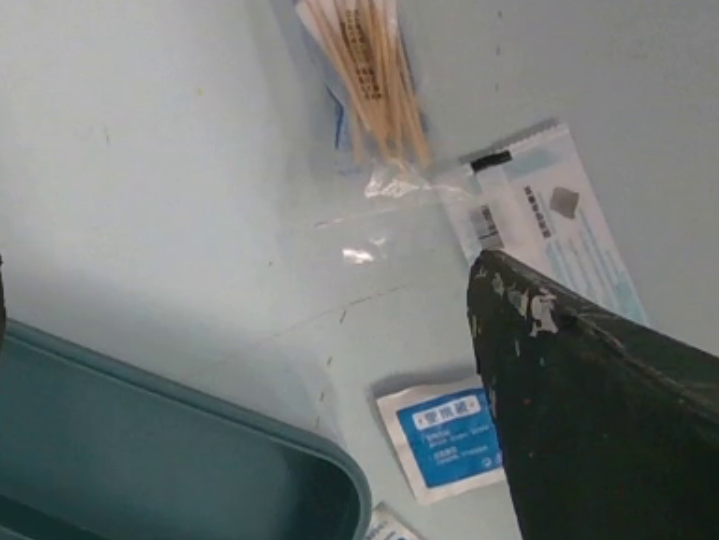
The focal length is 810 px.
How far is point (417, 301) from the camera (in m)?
0.336
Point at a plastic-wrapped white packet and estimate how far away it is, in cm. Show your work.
Pixel: (441, 430)
Endpoints: (428, 386), (460, 492)
Size in pixels = √((460 − 428)² + (492 − 386)²) = 111 px
True size ≈ 4.6 cm
Distance from the camera = focal length × true size ÷ size in pixels = 810 × 4.6 ÷ 111 = 33.6 cm
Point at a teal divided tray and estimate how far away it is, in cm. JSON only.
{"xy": [155, 507], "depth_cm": 34.0}
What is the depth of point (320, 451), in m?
0.307
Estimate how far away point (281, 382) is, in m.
0.340
